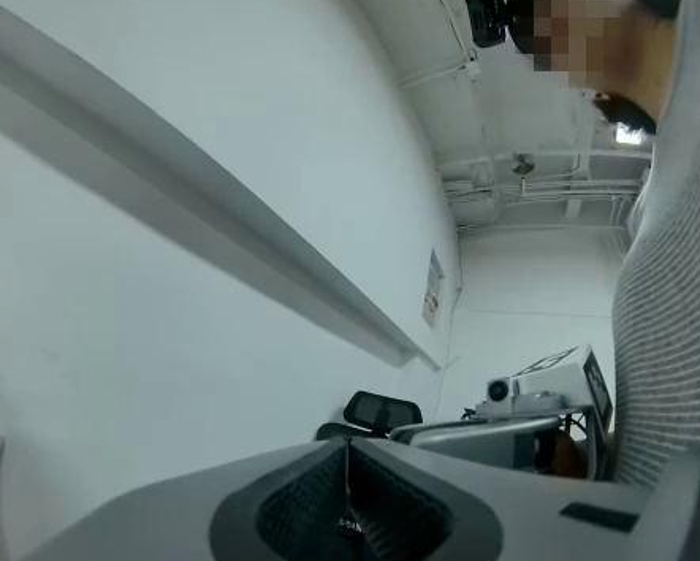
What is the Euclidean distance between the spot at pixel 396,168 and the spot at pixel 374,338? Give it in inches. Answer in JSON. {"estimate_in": 38.1}
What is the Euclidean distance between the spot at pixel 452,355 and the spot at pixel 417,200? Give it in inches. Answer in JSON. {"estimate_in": 64.0}
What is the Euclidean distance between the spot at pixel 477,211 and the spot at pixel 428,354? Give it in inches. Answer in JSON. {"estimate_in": 75.8}
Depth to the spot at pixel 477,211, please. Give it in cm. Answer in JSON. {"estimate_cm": 267.5}
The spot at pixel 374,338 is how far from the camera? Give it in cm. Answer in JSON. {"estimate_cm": 131.3}
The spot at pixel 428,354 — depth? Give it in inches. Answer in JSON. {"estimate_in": 67.6}
